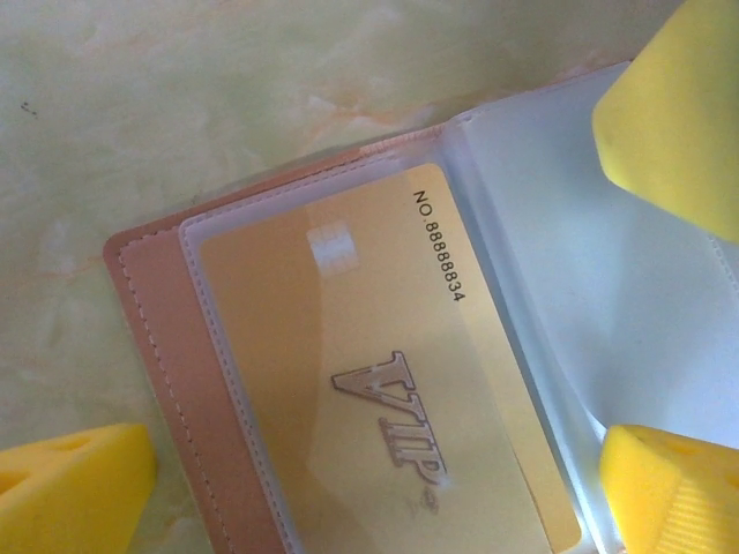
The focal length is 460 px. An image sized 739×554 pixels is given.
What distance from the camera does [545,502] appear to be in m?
0.098

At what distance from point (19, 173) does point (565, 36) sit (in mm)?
136

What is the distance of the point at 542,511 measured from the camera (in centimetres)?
9.7

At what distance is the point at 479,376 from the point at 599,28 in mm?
97

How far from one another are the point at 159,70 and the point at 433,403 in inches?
3.89

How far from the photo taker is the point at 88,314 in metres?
0.097

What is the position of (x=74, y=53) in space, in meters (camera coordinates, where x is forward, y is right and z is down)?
(0.104, -0.068, -0.052)

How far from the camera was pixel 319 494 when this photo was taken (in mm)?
95

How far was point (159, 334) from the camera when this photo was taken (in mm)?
98

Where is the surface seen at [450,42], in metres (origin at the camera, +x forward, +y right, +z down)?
(0.114, 0.021, -0.059)

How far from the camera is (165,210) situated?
0.334ft

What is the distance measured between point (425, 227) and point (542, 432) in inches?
2.06

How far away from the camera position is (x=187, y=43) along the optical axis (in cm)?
10.7

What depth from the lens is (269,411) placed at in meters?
0.096

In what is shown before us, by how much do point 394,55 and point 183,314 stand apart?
0.080 metres

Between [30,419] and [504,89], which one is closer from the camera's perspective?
[30,419]

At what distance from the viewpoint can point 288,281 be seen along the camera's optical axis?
3.90 inches

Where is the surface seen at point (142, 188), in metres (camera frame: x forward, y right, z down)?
(0.102, -0.051, -0.020)

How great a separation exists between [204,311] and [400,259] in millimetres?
44
